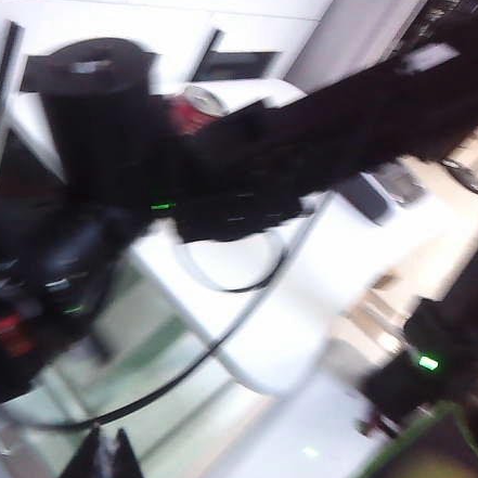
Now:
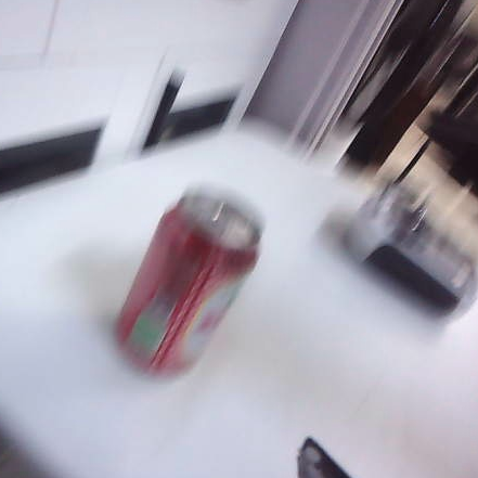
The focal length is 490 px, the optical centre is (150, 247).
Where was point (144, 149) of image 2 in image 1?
[190, 81]
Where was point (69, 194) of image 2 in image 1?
hidden
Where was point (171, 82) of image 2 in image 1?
[217, 38]
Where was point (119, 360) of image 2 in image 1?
hidden
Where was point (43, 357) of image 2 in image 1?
hidden
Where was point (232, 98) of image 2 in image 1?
[272, 61]
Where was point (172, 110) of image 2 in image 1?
[216, 59]
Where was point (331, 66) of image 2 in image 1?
[357, 49]
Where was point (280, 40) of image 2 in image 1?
[321, 21]
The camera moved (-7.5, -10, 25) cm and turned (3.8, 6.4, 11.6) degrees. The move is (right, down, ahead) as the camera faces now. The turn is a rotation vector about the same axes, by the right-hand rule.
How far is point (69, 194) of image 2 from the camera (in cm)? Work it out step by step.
Same point in image 1: hidden, so can't triangulate
Depth ≈ 48.1 cm
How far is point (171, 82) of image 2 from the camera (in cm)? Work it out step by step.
Same point in image 1: (217, 38)
Lens distortion: small
Corrected for the turn = (217, 38) rotated by (-3.8, -6.4, -11.6) degrees = (122, 73)
Disparity in x = 122 − 171 = -49 px
Pixels from centre = 122 − 150 = -28 px
Depth = (focal length × move right − pixels from centre × move ahead) ÷ disparity = (490 × (-7.5) − (-28) × 25) ÷ (-49) = (-3675 − (-700)) ÷ (-49) = -2975 ÷ (-49) = 60.7 cm
